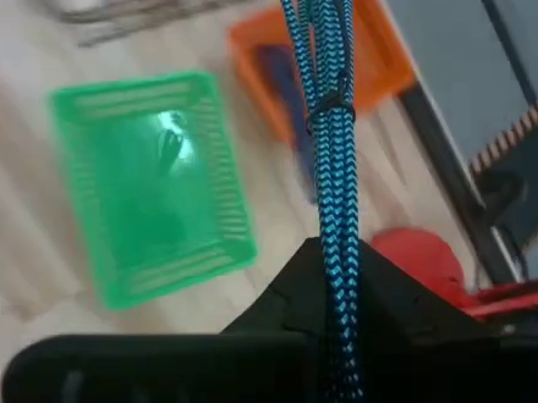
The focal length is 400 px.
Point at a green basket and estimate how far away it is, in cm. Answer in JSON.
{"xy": [146, 148], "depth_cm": 33.0}
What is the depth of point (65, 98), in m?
0.262
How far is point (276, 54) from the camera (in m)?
0.360
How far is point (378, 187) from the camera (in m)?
0.429
